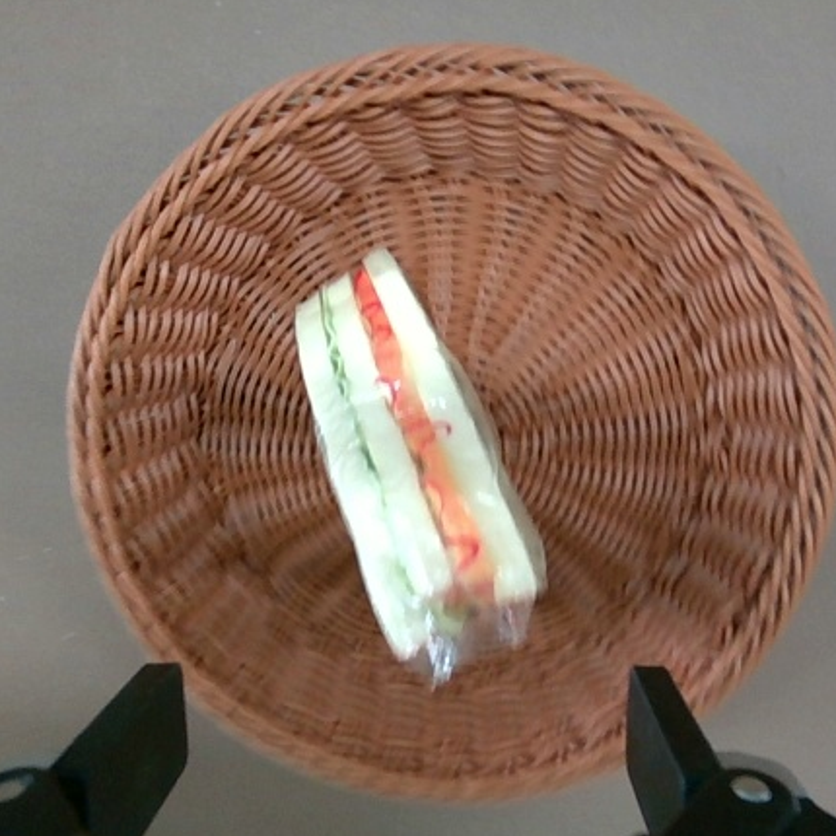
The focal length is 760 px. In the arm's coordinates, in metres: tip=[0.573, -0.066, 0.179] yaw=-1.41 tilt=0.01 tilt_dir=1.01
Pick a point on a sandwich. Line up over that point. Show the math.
Sandwich: pixel (415, 457)
Spot straight below the gripper: (426, 586)
Offset right in the picture ≈ -0.005 m
Offset up in the picture ≈ 0.033 m
Picture right, in the arm's axes = (cos(yaw), sin(yaw)) = (cos(-1.41), sin(-1.41)) = (0.160, -0.987)
Picture up, in the arm's axes = (-sin(yaw), cos(yaw)) = (0.987, 0.160)
Move = offset right × picture right + offset up × picture up = -0.005 × (0.160, -0.987) + 0.033 × (0.987, 0.160) = (0.032, 0.010) m
Target = tip + move = (0.573, -0.066) + (0.032, 0.010) = (0.605, -0.056) m
Length of the move = √(0.032² + 0.010²) = 0.034 m
Already lined up (within 0.02 m)? 0.034 ≥ 0.02, so no
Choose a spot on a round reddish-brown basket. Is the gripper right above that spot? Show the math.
Round reddish-brown basket: pixel (660, 405)
Spot straight below the gripper: (426, 586)
Offset right in the picture ≈ 0.093 m
Offset up in the picture ≈ 0.039 m
Picture right, in the arm's axes = (cos(yaw), sin(yaw)) = (cos(-1.41), sin(-1.41)) = (0.160, -0.987)
Picture up, in the arm's axes = (-sin(yaw), cos(yaw)) = (0.987, 0.160)
Move = offset right × picture right + offset up × picture up = 0.093 × (0.160, -0.987) + 0.039 × (0.987, 0.160) = (0.053, -0.086) m
Target = tip + move = (0.573, -0.066) + (0.053, -0.086) = (0.626, -0.152) m
Length of the move = √(0.053² + (-0.086)²) = 0.101 m
Lined up (within 0.02 m)? 0.101 ≥ 0.02, so no
